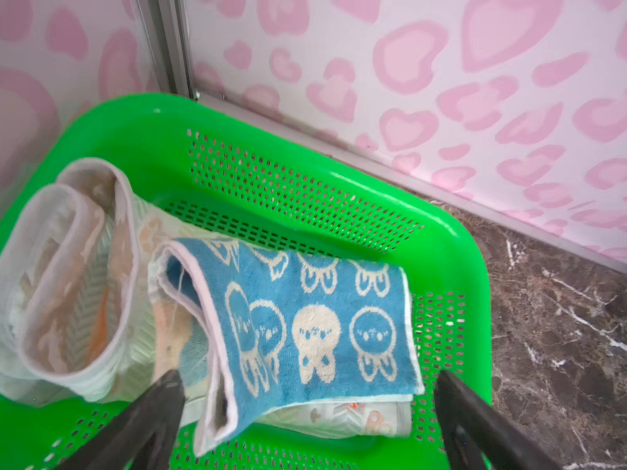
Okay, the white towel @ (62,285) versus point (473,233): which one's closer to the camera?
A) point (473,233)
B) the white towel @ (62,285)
B
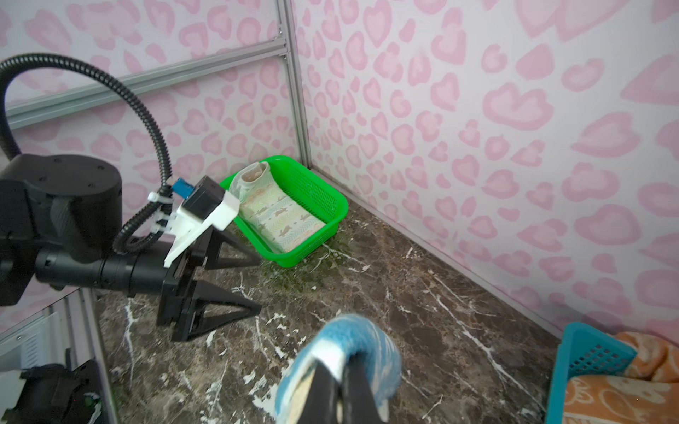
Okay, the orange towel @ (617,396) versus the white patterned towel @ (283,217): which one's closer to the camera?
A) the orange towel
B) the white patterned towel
A
